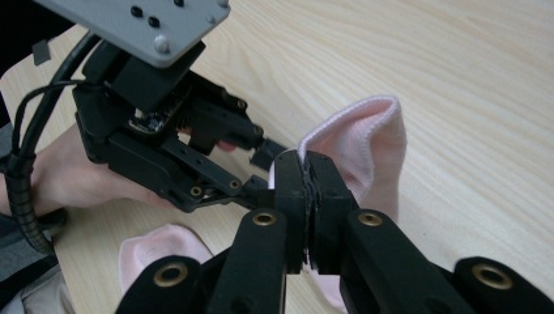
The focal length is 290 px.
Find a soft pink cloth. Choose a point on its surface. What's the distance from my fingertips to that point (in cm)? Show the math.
Where the fingertips would meet: pixel (299, 173), depth: about 11.2 cm
Soft pink cloth: pixel (171, 240), depth: about 23.0 cm
Ahead = object depth - fingertip depth = 23.0 - 11.2 = 11.8 cm
Right of the fingertips: about -9.4 cm
Down from the fingertips: about 6.1 cm
Distance = sqrt(ahead^2 + right^2 + down^2) = sqrt(11.8^2 + (-9.4)^2 + 6.1^2) = 16.3 cm
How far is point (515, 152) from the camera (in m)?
0.208
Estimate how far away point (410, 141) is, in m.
0.227
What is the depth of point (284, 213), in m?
0.078
